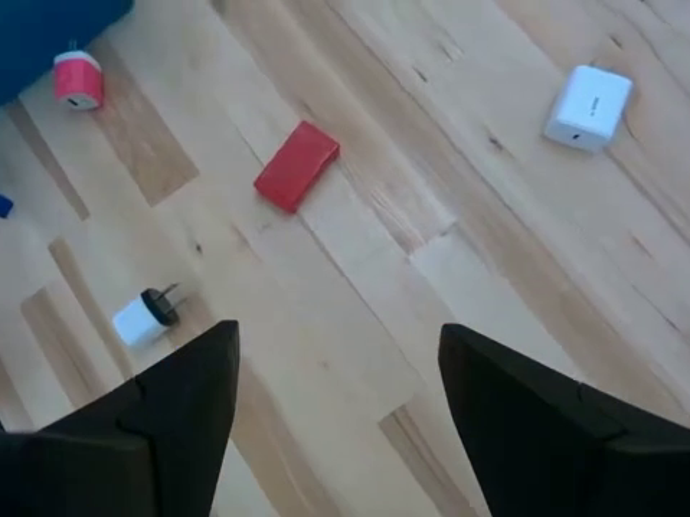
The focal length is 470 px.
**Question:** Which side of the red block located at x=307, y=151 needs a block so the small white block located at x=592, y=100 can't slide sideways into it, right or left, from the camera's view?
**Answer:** Right.

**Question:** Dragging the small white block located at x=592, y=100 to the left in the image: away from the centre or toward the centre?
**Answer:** Toward the centre.

